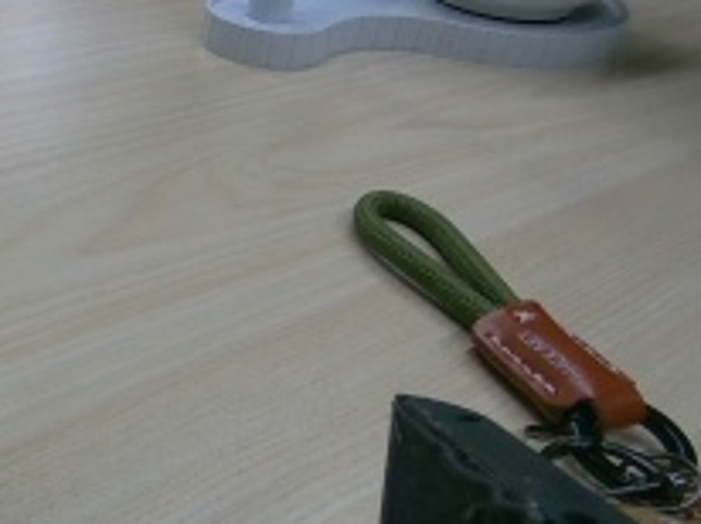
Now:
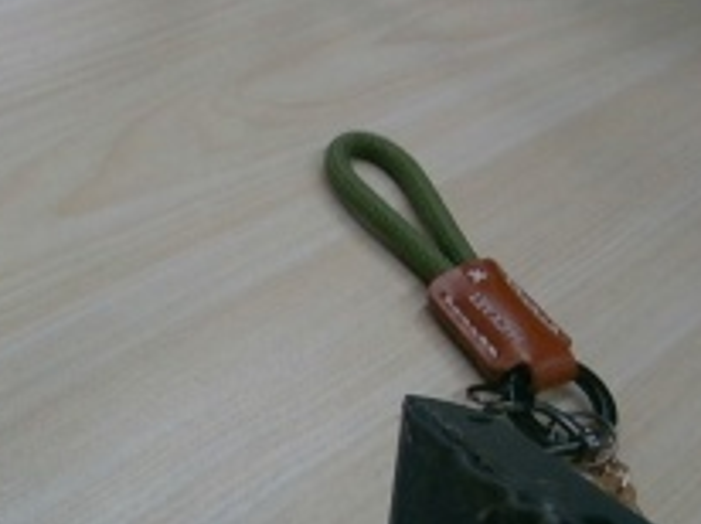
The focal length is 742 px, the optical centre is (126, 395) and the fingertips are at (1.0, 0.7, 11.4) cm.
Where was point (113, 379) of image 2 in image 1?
[137, 404]
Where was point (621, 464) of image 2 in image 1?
out of view
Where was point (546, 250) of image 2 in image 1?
[589, 304]
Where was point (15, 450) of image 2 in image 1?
[26, 470]
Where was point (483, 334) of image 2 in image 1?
[536, 372]
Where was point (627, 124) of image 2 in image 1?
[655, 201]
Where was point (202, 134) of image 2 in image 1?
[227, 192]
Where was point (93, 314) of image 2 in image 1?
[115, 343]
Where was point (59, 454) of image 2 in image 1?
[75, 475]
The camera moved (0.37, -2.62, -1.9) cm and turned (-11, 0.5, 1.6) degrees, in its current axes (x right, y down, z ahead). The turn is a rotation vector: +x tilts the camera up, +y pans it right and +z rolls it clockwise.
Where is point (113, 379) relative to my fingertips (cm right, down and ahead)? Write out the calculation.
Match in image 1: (137, 404)
Lens distortion: small
Corrected for the turn = (137, 404) rotated by (11, -0.5, -1.6) degrees = (129, 260)
Disparity in y = 260 − 379 = -119 px
Pixels from centre = 260 − 395 = -135 px
Depth = (focal length × move down − pixels from centre × move ahead) / disparity = (742 × (-2.62) − (-135) × (-1.9)) / (-119) = (-1944.04 − 256.5) / (-119) = -2200.54 / (-119) = 18.5 cm
Right of the camera = (x − centre x) × depth / focal length = (113 − 126) × 18.5 / 742 = -0.3 cm
Down from the camera = (y − centre y) × depth / focal length = (379 − 395) × 18.5 / 742 = -0.4 cm
Offset = (right, down, depth) − fingertips = (-0.3, -0.4, 18.5) − (1.0, 0.7, 11.4) = (-1.3, -1.1, 7.1) cm
Would the fingertips close on that exact spot? no
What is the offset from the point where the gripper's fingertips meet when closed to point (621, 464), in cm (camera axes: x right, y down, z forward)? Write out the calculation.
Match in image 1: out of view, so can't triangulate
Depth by eye ≈ 17.2 cm
Right of the camera = (x − centre x) × depth / focal length = (621 − 126) × 17.2 / 742 = 11.5 cm
Down from the camera = (y − centre y) × depth / focal length = (464 − 395) × 17.2 / 742 = 1.6 cm
Offset = (right, down, depth) − fingertips = (11.5, 1.6, 17.2) − (1.0, 0.7, 11.4) = (10.5, 0.9, 5.8) cm
Would the fingertips close on that exact spot? no
